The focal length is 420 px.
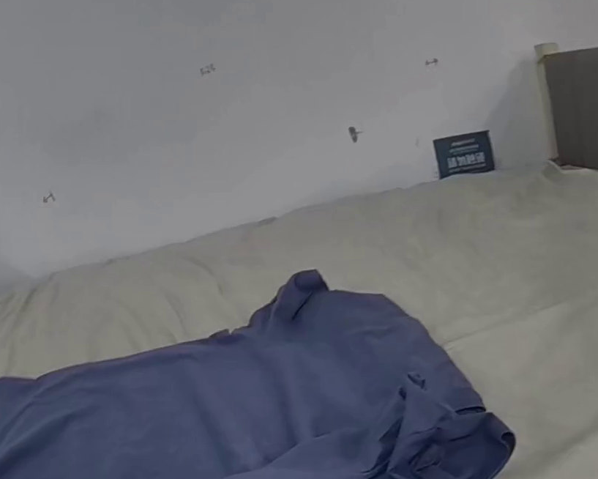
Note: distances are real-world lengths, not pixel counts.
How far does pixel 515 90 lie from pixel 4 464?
1422 millimetres

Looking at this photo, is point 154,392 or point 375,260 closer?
point 154,392

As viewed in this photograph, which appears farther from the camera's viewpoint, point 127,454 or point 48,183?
point 48,183

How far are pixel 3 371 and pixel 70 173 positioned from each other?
2.596 ft

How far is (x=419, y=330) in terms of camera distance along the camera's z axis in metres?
0.436

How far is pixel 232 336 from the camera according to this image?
51.1cm

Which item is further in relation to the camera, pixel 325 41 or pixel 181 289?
pixel 325 41

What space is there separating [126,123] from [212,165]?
290 millimetres

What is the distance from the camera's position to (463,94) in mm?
1121

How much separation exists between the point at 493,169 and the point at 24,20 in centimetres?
150.0

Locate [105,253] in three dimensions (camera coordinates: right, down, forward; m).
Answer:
(-0.631, 0.035, 1.259)

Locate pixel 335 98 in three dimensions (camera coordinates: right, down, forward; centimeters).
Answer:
(11.2, -39.1, 113.2)

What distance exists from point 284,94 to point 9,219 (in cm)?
102.2

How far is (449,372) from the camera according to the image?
14.12 inches

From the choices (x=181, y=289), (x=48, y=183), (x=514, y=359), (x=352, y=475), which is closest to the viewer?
(x=352, y=475)

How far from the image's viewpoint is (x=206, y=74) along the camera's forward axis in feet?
3.632

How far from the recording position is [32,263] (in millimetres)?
1271

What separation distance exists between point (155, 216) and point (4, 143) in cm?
60.3

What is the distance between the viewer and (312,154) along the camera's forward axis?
1176 millimetres

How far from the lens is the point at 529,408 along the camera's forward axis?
310 millimetres

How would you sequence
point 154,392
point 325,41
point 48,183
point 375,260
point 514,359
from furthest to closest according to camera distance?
point 48,183, point 325,41, point 375,260, point 154,392, point 514,359

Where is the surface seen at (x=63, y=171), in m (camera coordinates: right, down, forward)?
(-0.736, -0.244, 1.176)

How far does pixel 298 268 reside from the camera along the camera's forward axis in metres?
0.718
